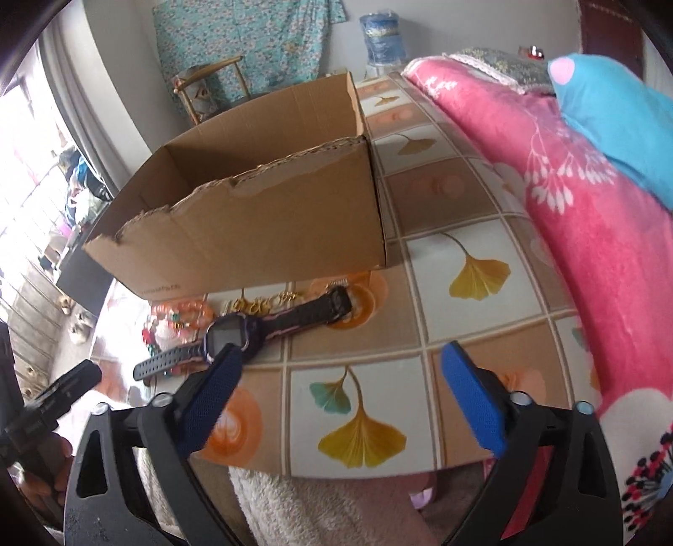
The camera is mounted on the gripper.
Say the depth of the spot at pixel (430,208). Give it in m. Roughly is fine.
It's roughly 0.22 meters from the lens.

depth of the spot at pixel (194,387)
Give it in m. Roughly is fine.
Approximately 0.07 meters.

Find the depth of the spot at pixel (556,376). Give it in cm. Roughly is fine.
Its depth is about 12 centimeters.

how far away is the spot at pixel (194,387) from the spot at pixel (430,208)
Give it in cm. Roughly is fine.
22 centimeters or so.

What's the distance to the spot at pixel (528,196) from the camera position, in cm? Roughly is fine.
It's about 23 centimeters away.

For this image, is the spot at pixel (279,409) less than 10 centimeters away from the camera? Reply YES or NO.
NO.

